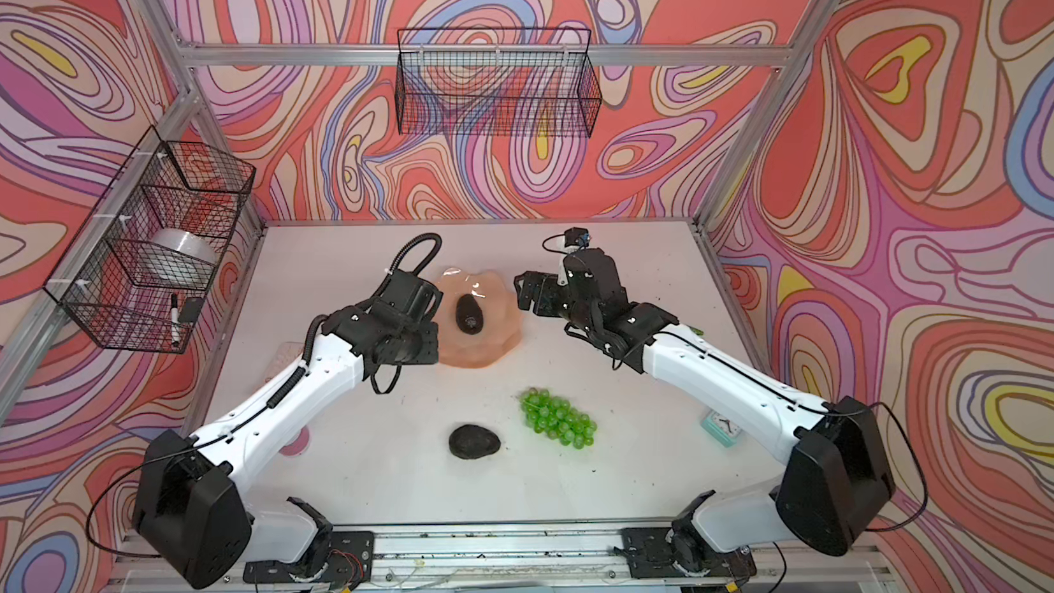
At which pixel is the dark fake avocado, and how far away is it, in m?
(468, 441), 0.821 m
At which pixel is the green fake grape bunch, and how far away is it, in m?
(554, 417), 0.852 m
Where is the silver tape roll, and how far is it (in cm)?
(183, 241), 75.4 cm
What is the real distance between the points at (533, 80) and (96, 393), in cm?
97.2
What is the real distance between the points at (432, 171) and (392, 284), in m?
0.594
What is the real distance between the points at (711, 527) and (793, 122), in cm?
81.5
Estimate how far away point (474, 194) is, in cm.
122.3
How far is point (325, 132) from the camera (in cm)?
107.5
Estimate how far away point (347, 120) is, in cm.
105.3
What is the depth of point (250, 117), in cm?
103.3
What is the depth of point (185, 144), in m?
0.834
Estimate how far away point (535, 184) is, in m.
1.202
